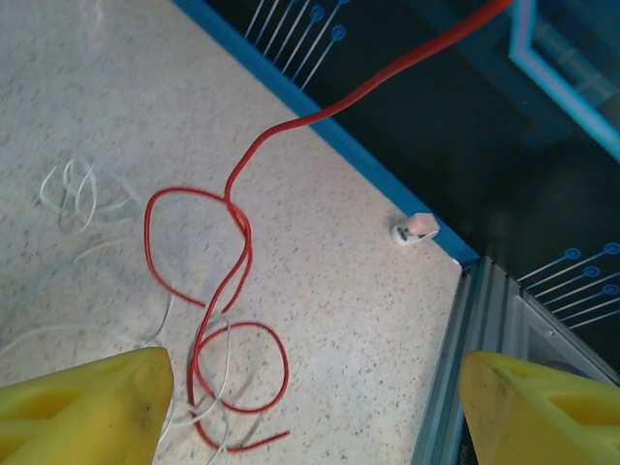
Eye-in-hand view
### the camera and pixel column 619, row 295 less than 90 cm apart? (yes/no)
yes

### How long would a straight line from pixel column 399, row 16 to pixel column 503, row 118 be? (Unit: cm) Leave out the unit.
17.3

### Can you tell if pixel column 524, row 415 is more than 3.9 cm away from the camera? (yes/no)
yes

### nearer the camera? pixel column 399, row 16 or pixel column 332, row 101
pixel column 399, row 16

